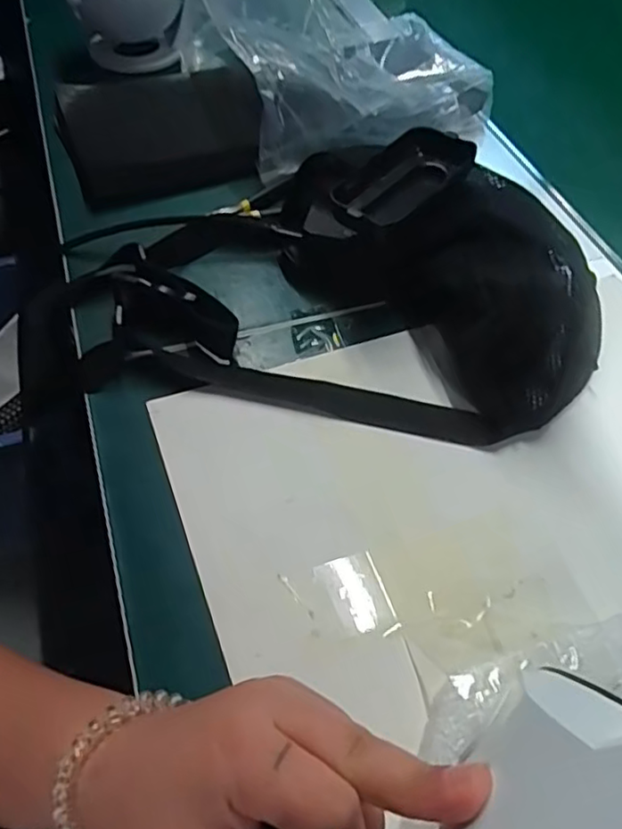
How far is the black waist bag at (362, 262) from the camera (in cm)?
39.8
